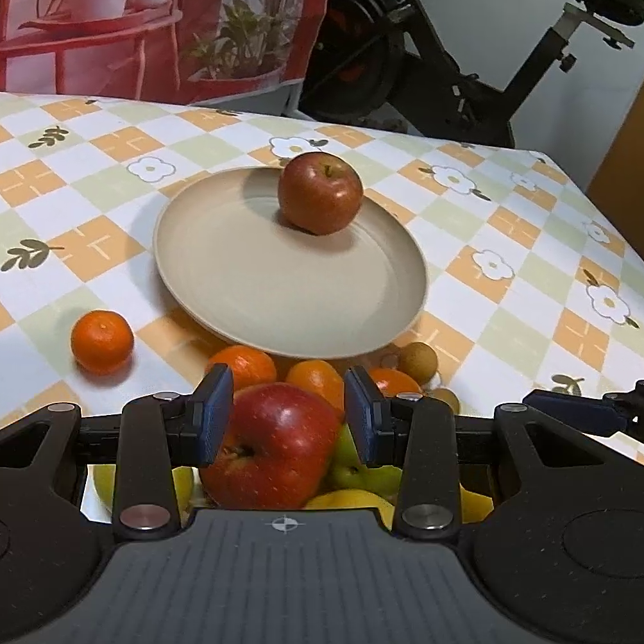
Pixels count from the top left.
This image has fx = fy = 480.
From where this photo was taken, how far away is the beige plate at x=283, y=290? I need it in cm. 33.3
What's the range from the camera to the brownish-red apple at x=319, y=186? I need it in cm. 35.1
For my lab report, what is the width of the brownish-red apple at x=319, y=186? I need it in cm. 6.4
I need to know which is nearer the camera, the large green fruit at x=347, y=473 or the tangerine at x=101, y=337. large green fruit
